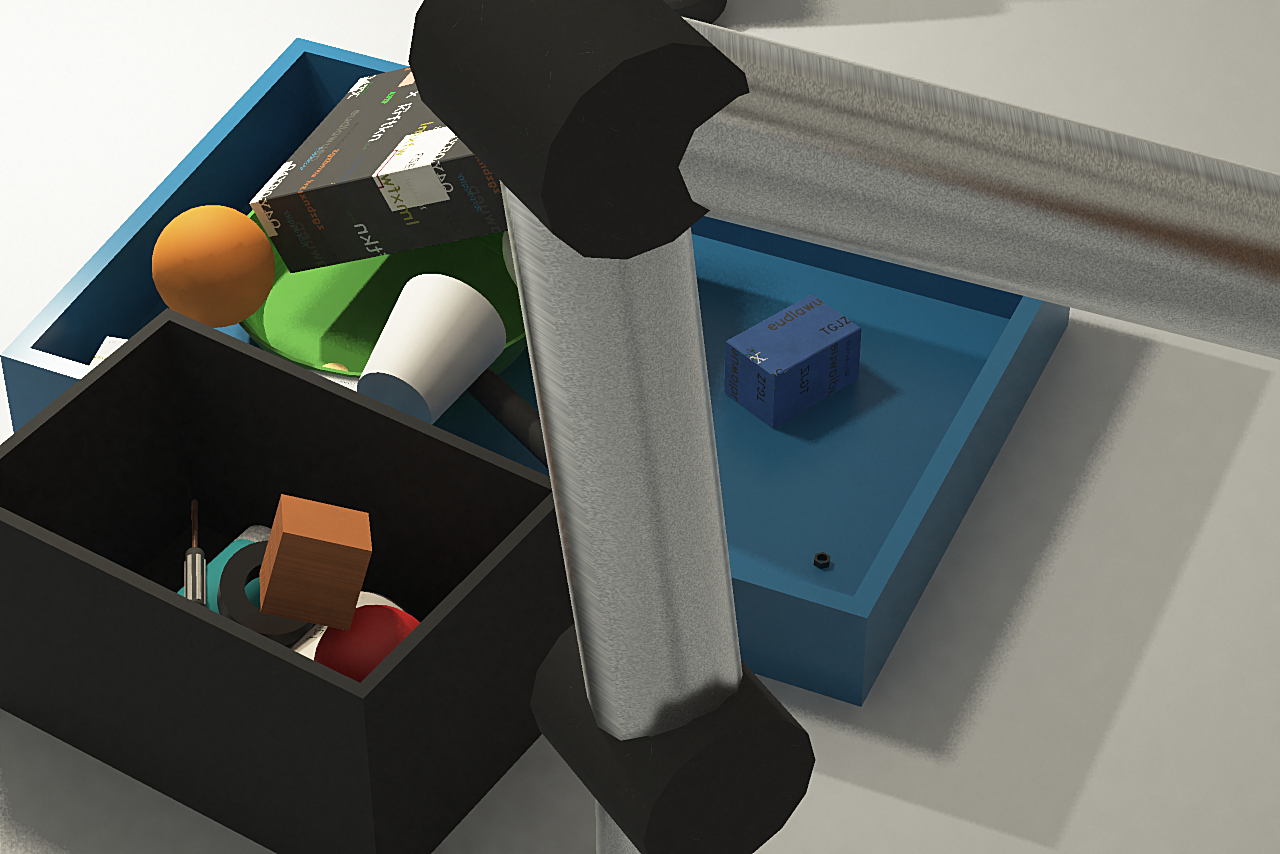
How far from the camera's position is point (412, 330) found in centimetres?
200.6

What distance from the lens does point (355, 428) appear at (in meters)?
1.878

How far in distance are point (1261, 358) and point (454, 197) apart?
56.5 cm

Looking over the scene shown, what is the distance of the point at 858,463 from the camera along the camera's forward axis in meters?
2.073

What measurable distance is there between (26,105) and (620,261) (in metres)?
1.146

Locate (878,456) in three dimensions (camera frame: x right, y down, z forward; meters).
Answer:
(0.157, 0.019, 2.079)

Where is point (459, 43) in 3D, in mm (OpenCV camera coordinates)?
(-75, -159, 1310)

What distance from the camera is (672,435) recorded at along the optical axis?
4.692 feet

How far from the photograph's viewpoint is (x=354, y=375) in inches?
81.60

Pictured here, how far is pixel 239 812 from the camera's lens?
1.820 meters

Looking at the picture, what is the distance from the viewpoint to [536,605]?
71.71 inches

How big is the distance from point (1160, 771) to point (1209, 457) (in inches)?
11.35

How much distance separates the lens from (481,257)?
223.3 cm

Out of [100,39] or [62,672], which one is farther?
[100,39]

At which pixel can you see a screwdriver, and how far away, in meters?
(195, 565), 1.915 meters

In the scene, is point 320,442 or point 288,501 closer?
point 288,501

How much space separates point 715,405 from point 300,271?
0.299 m

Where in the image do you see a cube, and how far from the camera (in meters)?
(315, 562), 1.753 meters

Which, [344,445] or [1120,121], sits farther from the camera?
[1120,121]
